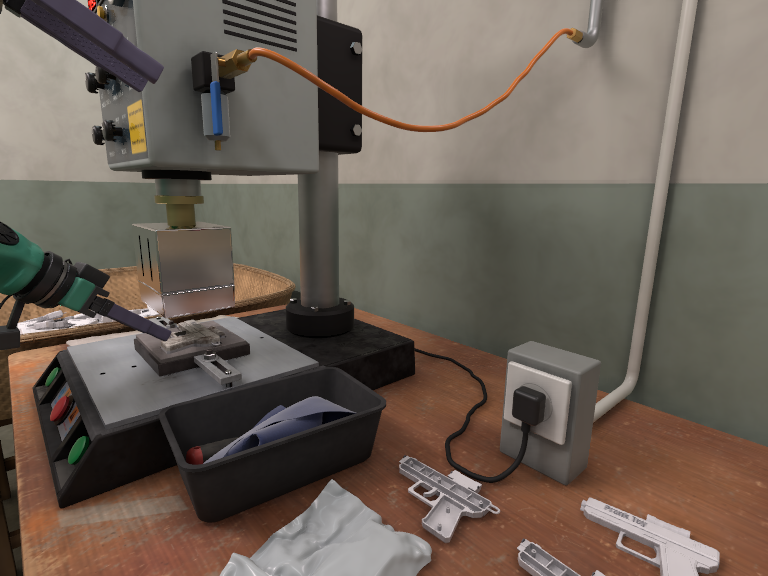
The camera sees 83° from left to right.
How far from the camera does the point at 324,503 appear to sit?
0.50 metres

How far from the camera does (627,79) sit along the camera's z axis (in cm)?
75.8

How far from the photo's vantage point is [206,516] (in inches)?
18.36

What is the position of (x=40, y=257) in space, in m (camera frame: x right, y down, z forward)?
(-0.416, -0.037, 0.523)

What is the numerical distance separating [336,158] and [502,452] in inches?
23.36

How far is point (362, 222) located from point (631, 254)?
778 mm

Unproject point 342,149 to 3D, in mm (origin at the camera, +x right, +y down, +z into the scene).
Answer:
(-78, -260, 811)

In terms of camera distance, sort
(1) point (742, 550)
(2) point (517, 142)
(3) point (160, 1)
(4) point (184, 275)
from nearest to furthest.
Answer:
1. (1) point (742, 550)
2. (3) point (160, 1)
3. (4) point (184, 275)
4. (2) point (517, 142)

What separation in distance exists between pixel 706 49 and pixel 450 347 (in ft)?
2.33

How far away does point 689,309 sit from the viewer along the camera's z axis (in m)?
0.73

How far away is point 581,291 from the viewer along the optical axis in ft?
2.84

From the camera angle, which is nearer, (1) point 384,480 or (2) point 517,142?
(1) point 384,480

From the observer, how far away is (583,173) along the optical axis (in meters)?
0.83

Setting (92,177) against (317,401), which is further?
(92,177)

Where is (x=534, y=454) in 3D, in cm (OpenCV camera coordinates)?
(19.9, 22.0, 57.1)

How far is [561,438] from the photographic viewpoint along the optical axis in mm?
529

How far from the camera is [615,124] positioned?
782mm

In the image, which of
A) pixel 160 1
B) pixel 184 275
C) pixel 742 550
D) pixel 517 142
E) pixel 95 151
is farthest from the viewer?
pixel 95 151

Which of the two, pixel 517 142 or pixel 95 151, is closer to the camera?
pixel 517 142

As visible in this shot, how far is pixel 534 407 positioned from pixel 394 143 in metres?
0.89

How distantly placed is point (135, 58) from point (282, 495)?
481mm

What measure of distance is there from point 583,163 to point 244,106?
24.50 inches

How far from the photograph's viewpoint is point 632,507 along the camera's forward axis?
0.51m
